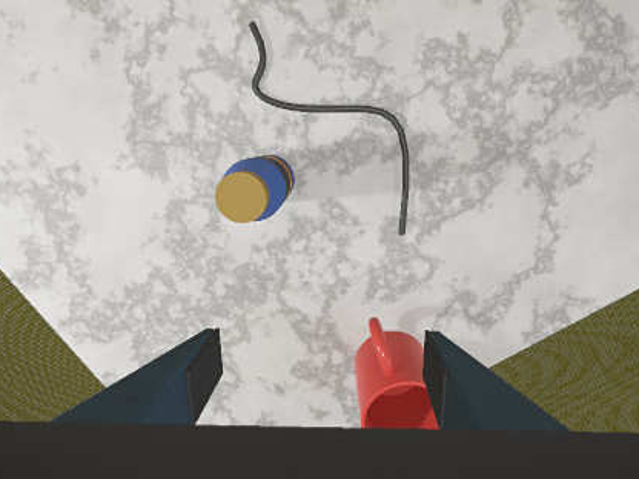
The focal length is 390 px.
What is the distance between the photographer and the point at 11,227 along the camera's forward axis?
1.194 feet

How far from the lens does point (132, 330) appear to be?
386 mm

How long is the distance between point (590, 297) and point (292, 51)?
0.354m

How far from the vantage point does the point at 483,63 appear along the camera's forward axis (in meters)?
0.319

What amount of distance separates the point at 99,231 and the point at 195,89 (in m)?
0.155

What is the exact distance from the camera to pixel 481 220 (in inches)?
13.81

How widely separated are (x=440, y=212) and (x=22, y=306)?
1.145m

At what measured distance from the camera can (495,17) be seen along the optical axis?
1.020 feet

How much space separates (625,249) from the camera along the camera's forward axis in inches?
13.93

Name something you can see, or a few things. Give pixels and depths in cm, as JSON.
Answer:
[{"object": "bottle", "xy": [251, 189], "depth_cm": 23.0}, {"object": "mug", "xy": [403, 372], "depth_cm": 31.0}]

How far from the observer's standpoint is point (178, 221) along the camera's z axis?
1.176 feet

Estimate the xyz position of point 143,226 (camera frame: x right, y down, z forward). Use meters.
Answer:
(-0.158, -0.012, 0.360)

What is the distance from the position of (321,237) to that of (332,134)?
0.091m

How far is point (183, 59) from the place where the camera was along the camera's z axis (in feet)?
1.068

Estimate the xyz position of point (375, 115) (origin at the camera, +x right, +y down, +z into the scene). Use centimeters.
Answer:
(4.8, -10.5, 33.2)
